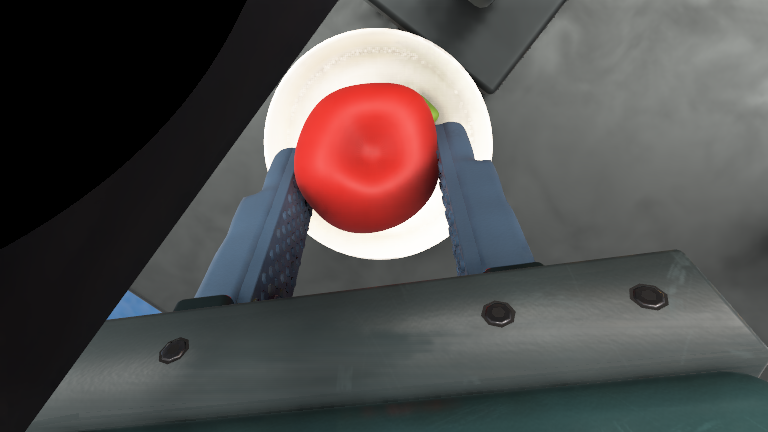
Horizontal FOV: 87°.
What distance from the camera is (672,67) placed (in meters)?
0.353

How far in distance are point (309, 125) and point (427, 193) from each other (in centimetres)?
4.2

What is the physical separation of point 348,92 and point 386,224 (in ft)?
0.140

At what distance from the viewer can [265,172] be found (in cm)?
40.9

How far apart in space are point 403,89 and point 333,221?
0.047 m

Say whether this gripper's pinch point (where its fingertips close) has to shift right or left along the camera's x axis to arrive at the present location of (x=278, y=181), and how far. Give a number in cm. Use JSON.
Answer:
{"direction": "left", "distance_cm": 2.9}

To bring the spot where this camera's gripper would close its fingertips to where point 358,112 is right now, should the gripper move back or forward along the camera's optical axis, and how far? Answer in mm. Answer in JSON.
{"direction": "back", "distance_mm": 31}

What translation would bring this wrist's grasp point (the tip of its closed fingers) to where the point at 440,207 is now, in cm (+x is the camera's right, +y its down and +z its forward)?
(5.7, 1.3, 22.7)

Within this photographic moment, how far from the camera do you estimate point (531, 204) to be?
1.295ft

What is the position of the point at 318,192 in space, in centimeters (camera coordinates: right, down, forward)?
(-1.9, -0.7, 12.1)

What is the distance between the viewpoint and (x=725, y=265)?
0.395 metres

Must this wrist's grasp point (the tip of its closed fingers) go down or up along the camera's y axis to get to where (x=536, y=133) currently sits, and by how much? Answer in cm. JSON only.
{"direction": "up", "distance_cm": 5.5}

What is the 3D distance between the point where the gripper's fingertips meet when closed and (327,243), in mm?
222

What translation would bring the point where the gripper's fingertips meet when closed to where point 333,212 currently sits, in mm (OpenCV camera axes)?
(-11, 20, -24)

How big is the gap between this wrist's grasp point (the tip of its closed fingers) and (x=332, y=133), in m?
0.034

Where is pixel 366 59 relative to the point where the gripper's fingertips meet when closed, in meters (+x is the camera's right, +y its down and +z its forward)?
(-0.011, -0.113, 0.199)

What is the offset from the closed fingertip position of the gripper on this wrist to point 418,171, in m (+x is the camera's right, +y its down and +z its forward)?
(0.015, 0.008, -0.028)

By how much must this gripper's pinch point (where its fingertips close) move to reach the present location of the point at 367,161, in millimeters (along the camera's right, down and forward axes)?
(-1, 4, -25)

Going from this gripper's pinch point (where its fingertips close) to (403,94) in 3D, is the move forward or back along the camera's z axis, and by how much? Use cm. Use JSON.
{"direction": "back", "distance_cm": 2.9}

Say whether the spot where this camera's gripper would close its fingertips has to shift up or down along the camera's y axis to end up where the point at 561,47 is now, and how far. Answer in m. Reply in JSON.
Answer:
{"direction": "up", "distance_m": 0.125}
